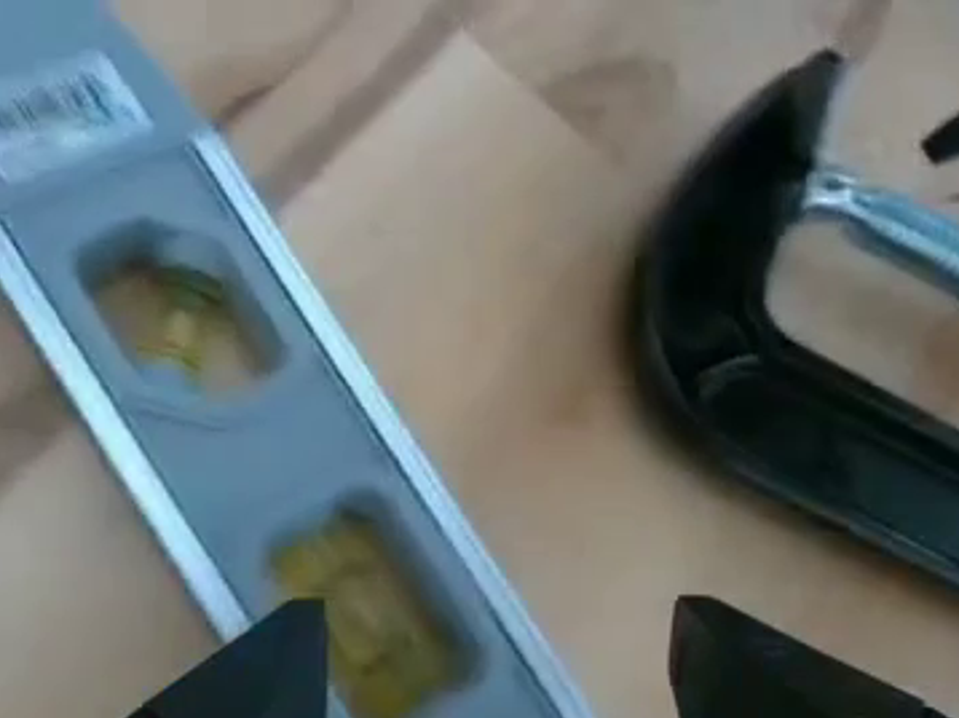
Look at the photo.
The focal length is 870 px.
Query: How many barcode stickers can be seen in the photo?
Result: One
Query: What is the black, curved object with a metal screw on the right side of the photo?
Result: It looks like a C-clamp.
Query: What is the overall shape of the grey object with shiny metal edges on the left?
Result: A long, straight bar
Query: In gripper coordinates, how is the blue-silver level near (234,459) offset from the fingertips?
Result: 0.038 m left, 0.016 m up and 0.024 m forward in the hand's frame.
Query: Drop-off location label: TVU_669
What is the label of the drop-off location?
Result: TVU_669
